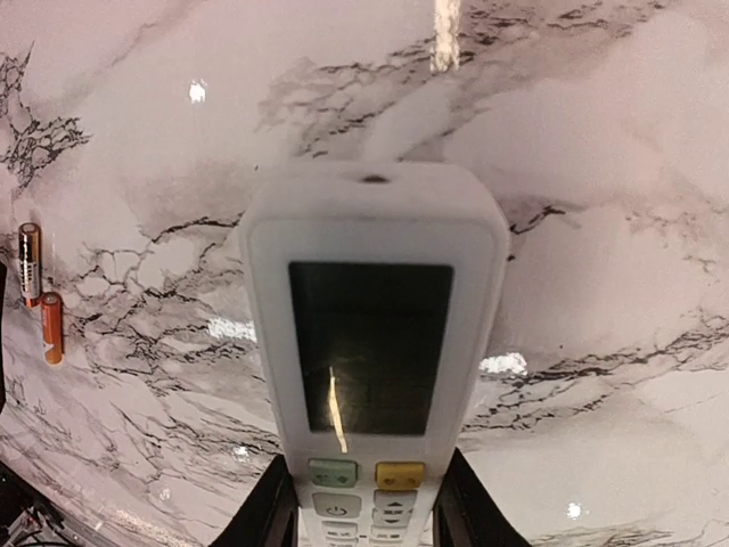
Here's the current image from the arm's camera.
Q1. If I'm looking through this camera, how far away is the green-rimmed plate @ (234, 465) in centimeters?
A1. I'd need a view that shows the green-rimmed plate, and this one doesn't.

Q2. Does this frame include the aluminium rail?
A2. no

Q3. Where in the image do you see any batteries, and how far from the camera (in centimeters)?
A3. (52, 331), 14.9 cm

